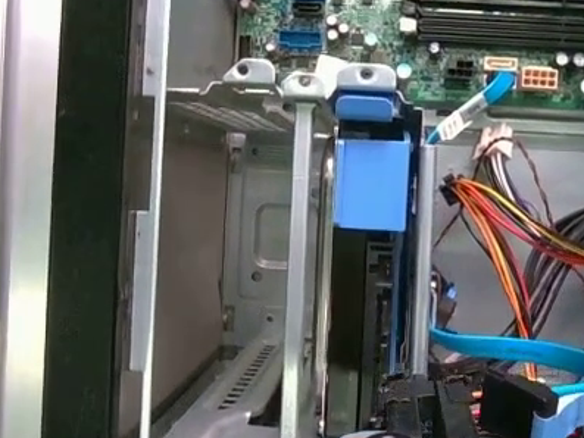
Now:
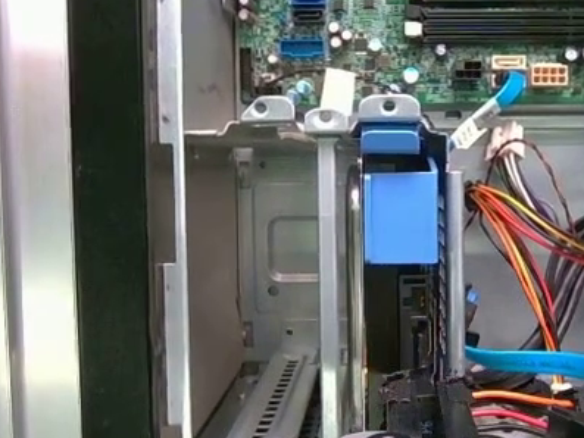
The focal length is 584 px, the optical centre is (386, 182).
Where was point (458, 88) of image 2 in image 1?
[450, 87]
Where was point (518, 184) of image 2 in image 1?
[503, 182]
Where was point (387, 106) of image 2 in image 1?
[364, 74]
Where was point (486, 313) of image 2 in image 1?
[466, 312]
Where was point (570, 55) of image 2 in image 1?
[560, 60]
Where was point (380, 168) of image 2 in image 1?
[354, 135]
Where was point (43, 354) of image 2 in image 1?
[25, 326]
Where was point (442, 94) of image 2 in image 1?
[433, 92]
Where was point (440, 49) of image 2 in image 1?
[434, 47]
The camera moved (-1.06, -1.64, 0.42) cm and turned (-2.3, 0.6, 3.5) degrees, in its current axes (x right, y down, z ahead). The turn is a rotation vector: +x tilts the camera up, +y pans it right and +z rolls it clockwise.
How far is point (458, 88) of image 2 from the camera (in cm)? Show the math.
Same point in image 1: (450, 87)
Lens distortion: small
With the camera's turn undone = (450, 87) rotated by (2.3, -0.6, -3.5) degrees = (438, 59)
Shift in y = 59 - 88 = -29 px
Pixels from centre = 59 - 182 = -123 px
Depth = (focal length × move down - pixels from centre × move ahead) / shift = (584 × (-1.64) - (-123) × 0.42) / (-29) = (-957.76 - (-51.66)) / (-29) = -906.1 / (-29) = 31.2 cm
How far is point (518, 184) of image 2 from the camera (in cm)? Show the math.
Same point in image 1: (503, 182)
Lens distortion: small
With the camera's turn undone = (503, 182) rotated by (2.3, -0.6, -3.5) degrees = (496, 152)
Shift in y = 152 - 184 = -32 px
Pixels from centre = 152 - 182 = -30 px
Depth = (focal length × move down - pixels from centre × move ahead) / shift = (584 × (-1.64) - (-30) × 0.42) / (-32) = (-957.76 - (-12.6)) / (-32) = -945.16 / (-32) = 29.5 cm
